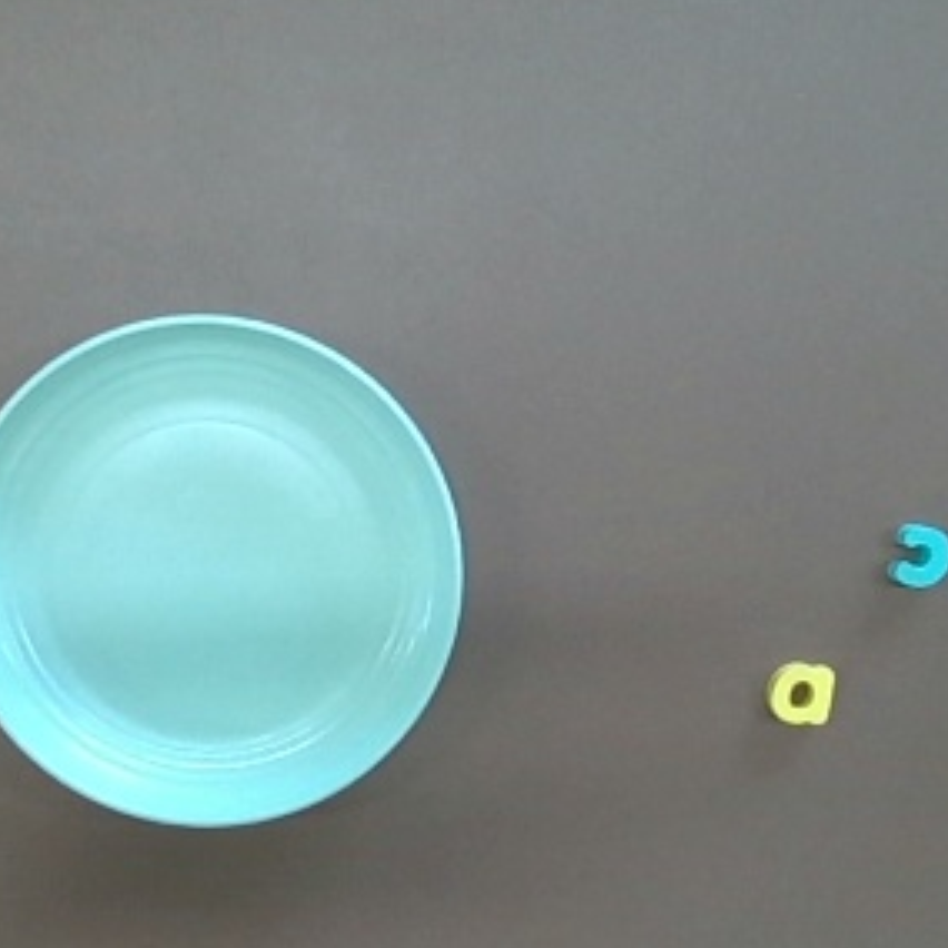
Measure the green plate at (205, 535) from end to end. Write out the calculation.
Real size ≈ 19.5 cm
Edges: (24, 390), (386, 751)
Size in the image = √((386 - 24)² + (751 - 390)²) = 511 px
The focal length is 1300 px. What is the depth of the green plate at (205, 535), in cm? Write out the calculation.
Depth = focal length · real size / size in the image = 1300 · 19.5 / 511 = 49.6 cm
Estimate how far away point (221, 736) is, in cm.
52.5
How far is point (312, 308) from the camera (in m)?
0.498
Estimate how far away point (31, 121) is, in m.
0.481
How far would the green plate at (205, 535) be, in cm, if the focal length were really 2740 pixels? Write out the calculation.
Depth = focal length · real size / size in the image = 2740 · 19.5 / 511 = 104.6 cm
